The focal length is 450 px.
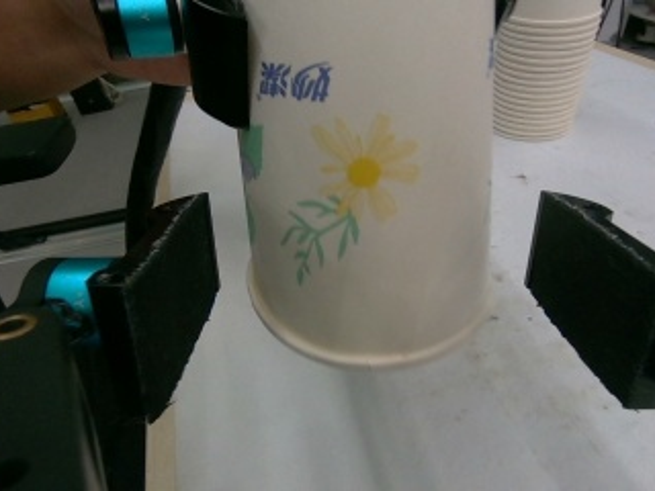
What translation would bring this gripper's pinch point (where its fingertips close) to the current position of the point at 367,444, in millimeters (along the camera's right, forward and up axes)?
(6, 75, -78)

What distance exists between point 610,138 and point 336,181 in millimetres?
362

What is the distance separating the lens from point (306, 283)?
10.8cm

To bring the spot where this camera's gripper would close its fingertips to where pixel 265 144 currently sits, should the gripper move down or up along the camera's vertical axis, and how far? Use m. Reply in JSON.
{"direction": "up", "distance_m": 0.028}

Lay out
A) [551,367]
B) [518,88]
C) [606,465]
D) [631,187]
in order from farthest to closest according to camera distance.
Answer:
[518,88]
[631,187]
[551,367]
[606,465]

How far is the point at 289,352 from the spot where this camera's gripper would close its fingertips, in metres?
0.129

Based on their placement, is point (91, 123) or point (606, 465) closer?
point (606, 465)

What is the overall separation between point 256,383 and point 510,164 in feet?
0.834

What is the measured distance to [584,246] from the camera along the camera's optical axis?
89 millimetres

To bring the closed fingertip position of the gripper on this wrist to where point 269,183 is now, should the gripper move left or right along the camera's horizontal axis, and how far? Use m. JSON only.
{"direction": "left", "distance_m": 0.024}

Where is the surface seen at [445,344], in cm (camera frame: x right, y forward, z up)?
(3.1, 11.5, -2.6)

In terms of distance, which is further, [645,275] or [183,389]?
[183,389]

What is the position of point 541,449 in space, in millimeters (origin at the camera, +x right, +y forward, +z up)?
(87, 177, -83)

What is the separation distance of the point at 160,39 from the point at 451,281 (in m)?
0.086

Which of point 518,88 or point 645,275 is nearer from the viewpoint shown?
point 645,275

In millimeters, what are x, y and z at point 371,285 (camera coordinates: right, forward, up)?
(10, 105, -9)

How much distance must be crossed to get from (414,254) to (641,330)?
46 mm

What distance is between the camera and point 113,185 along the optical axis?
66.69 inches

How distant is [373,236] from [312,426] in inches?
5.04

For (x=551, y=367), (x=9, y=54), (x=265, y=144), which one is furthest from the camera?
(x=9, y=54)

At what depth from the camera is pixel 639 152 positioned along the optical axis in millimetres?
339

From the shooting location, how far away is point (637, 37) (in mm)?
2537

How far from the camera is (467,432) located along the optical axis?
0.186 m

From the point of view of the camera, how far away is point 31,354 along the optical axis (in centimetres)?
6.2

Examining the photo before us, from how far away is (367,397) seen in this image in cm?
20.4

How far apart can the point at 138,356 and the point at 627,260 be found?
0.086 meters

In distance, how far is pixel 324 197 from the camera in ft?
0.317
